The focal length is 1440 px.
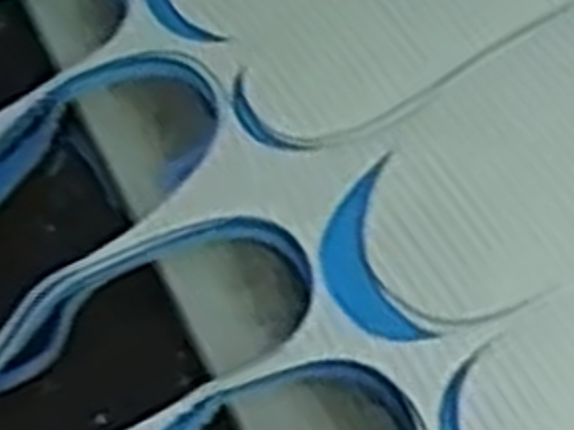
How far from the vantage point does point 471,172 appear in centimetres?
55.5

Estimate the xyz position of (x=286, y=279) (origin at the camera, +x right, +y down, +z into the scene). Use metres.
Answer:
(0.000, 0.025, 0.556)

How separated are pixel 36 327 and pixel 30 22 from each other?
0.17 meters

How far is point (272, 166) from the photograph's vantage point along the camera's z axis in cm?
55.8

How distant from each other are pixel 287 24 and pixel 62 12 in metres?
0.11

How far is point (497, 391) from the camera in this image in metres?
0.50

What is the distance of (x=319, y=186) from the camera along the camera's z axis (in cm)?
55.0

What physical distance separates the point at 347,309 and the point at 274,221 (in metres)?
0.04

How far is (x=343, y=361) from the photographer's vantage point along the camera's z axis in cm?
51.2

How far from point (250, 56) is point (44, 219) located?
0.392 feet

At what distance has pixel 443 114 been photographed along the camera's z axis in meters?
0.57

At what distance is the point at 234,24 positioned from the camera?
23.72 inches

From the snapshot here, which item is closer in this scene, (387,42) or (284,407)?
(284,407)

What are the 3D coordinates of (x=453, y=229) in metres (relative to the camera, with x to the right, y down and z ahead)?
(0.062, 0.005, 0.544)

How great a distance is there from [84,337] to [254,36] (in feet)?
0.47

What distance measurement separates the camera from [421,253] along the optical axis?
21.29 inches

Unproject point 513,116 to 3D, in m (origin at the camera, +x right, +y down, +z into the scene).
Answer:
(0.089, -0.039, 0.566)

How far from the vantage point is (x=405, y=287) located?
1.751ft

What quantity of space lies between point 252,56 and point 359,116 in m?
0.06
